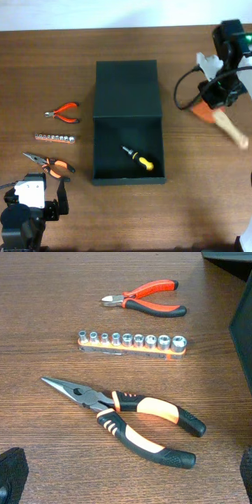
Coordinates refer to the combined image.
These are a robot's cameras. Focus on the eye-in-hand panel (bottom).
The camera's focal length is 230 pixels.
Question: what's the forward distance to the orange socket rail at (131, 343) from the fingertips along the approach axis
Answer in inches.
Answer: Still 6.9 in.

